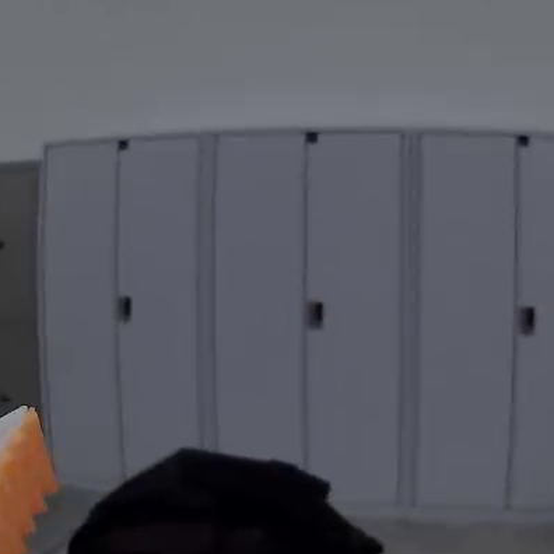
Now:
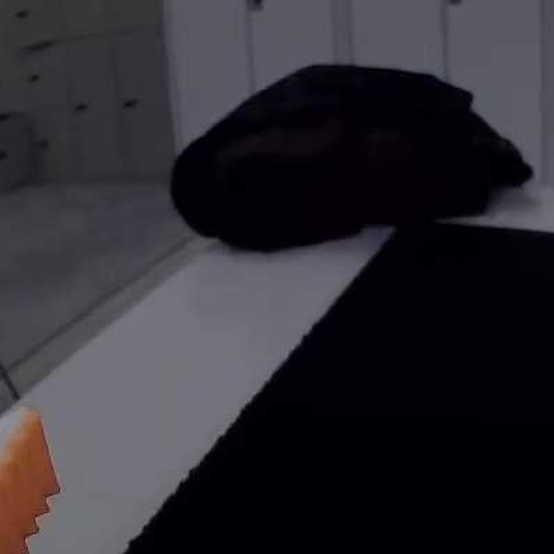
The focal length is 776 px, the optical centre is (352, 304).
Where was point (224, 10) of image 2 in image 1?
[95, 317]
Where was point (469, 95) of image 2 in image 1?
[325, 487]
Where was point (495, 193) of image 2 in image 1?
out of view
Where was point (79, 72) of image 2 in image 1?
out of view
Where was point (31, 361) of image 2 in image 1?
out of view
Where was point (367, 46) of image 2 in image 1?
[229, 368]
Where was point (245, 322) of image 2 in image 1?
out of view
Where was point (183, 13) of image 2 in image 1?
[57, 314]
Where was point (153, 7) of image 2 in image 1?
[29, 303]
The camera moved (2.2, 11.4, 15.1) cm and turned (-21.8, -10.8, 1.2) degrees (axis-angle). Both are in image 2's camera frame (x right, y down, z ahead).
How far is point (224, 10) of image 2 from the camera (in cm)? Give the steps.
In image 1: (95, 317)
Lens distortion: too large to triangulate
Estimated depth ≈ 357.7 cm
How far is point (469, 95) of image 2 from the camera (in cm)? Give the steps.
In image 1: (325, 487)
Lens distortion: too large to triangulate
Estimated depth ≈ 102.8 cm
